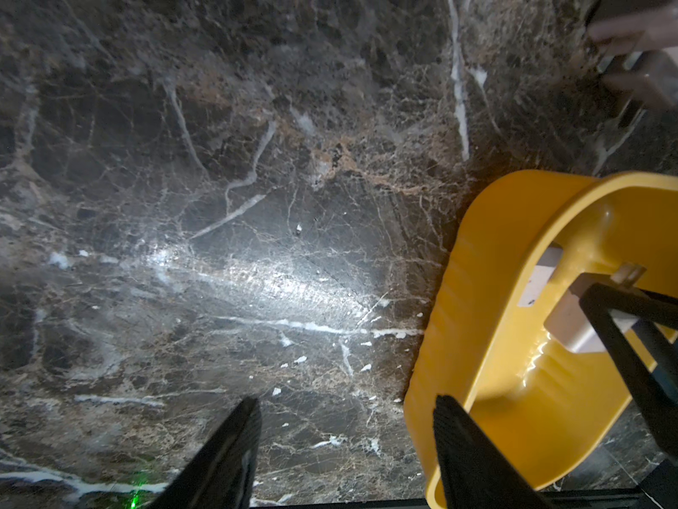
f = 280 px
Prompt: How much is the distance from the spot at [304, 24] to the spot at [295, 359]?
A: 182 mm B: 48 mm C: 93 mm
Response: A

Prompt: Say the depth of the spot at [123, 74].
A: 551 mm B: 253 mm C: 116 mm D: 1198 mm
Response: C

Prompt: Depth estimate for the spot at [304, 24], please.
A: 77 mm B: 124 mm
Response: B

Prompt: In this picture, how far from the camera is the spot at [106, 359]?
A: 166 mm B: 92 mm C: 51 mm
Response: A

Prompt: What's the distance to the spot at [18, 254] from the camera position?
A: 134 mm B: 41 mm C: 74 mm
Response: A

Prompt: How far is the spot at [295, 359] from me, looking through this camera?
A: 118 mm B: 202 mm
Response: B

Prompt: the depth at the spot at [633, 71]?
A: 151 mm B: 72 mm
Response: A

